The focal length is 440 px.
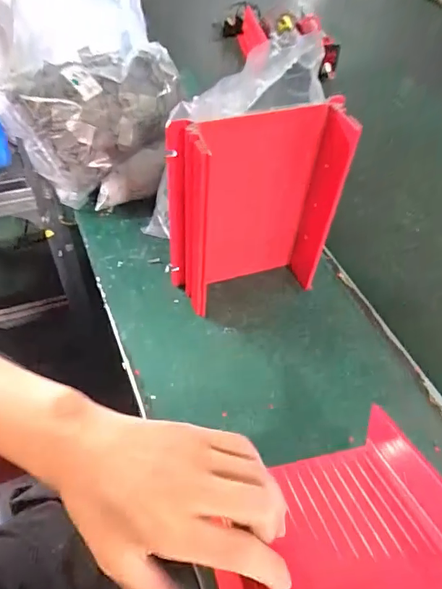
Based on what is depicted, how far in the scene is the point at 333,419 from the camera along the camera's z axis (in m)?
0.422

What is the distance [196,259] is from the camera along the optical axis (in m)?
0.495

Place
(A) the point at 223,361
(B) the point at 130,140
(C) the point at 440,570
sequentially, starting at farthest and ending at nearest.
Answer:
(B) the point at 130,140 → (A) the point at 223,361 → (C) the point at 440,570

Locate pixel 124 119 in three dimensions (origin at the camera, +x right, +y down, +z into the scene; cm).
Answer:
(-12.2, -22.1, 57.5)

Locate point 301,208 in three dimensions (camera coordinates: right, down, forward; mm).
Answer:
(80, -85, 450)

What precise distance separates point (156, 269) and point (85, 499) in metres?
0.337

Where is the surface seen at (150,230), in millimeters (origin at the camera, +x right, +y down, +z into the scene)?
(-93, -83, 583)

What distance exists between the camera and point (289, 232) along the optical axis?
0.476 metres

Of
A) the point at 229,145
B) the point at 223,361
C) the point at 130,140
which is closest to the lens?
the point at 229,145

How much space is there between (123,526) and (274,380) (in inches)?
9.74

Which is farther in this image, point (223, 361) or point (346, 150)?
point (223, 361)

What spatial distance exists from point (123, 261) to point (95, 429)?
32.1cm

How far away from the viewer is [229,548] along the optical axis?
21.4cm

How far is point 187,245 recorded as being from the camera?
48.2 cm

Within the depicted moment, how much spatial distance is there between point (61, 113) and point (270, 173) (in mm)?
296

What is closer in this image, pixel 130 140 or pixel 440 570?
pixel 440 570

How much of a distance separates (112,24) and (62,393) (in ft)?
2.326

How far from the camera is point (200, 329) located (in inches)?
18.79

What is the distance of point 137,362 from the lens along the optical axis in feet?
1.482

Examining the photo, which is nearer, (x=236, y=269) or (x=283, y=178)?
(x=283, y=178)

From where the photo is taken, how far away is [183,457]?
240 millimetres

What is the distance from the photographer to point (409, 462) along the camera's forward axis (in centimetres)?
31.2

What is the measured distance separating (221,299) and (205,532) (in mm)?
324
